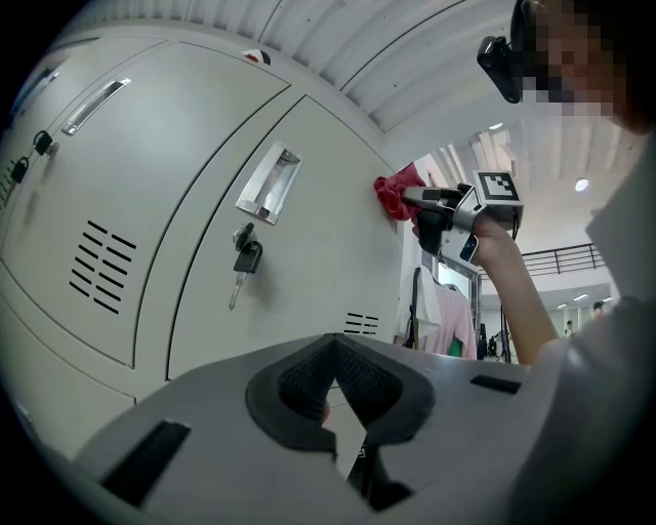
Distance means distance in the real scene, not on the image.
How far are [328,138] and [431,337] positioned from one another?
0.951 meters

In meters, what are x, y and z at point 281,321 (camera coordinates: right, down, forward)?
(-0.048, 0.061, 0.144)

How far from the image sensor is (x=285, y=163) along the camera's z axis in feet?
0.537

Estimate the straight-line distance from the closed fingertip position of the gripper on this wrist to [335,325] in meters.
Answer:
0.076

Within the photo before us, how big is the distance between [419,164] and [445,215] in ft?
7.644

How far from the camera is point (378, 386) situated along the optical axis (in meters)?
0.066

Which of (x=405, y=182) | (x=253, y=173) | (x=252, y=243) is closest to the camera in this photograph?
(x=252, y=243)

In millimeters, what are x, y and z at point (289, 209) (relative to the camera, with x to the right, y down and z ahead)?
(-44, -56, 162)

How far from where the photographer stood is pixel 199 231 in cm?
10.9

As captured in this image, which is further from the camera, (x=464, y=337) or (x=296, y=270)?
(x=464, y=337)

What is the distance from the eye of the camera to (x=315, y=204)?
7.21 inches

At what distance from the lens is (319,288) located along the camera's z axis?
0.571ft

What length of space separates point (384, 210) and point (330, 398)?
0.311 m

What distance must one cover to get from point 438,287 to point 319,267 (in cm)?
89.4

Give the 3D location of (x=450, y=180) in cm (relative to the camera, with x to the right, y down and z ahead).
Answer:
(276.8, -182.5, 278.0)

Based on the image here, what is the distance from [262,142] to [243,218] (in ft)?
0.332

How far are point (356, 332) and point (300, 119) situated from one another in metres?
0.321

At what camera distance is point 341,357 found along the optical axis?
0.094 m

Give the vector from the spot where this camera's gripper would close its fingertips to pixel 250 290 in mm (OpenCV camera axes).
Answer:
(-80, -26, 21)

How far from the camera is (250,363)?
6.8 centimetres

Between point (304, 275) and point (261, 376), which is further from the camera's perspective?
point (304, 275)

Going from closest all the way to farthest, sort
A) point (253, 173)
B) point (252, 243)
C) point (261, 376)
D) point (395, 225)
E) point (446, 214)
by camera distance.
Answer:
point (261, 376), point (252, 243), point (253, 173), point (446, 214), point (395, 225)

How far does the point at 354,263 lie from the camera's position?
21.0 centimetres

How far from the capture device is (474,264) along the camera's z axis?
0.561 feet

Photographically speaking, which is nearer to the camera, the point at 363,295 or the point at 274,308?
the point at 274,308

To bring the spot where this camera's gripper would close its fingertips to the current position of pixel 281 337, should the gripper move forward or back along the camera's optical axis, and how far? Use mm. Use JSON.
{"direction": "forward", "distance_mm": 31}

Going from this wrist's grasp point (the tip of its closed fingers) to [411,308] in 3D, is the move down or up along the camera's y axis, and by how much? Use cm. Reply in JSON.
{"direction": "down", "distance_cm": 19.4}
